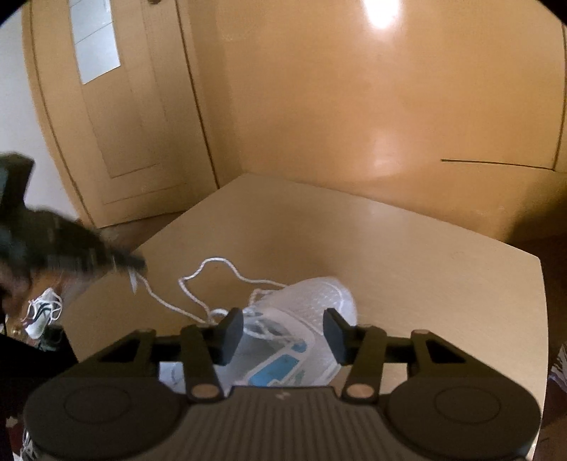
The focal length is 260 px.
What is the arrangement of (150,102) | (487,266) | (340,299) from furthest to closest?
1. (150,102)
2. (487,266)
3. (340,299)

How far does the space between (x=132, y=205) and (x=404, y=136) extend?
3.754 ft

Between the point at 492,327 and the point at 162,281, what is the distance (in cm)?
43.3

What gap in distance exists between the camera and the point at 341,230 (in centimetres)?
39.1

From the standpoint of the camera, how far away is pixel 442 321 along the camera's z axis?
246 millimetres

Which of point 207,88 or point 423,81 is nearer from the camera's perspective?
point 423,81

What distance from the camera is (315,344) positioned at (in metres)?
0.193

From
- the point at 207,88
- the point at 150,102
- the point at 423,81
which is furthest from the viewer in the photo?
the point at 150,102

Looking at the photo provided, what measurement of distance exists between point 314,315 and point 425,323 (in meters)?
0.136

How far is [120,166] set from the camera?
0.949 meters

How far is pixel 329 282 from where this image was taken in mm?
248

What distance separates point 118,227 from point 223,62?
3.501ft

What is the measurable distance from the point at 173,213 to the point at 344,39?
3.380 ft

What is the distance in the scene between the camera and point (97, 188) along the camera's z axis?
1.010 m

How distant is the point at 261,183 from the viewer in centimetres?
54.9

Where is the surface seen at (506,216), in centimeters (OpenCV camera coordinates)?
(56.4, -7.9, 49.0)

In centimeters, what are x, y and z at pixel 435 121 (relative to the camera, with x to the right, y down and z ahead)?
(27.3, -22.6, 38.0)

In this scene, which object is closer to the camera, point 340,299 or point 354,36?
point 340,299

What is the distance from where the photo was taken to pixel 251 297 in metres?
0.310

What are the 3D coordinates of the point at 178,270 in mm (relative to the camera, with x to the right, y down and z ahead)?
(-153, 34, 366)

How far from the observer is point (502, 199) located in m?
0.461

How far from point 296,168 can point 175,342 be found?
48.6 centimetres

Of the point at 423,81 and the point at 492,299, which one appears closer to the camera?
the point at 492,299
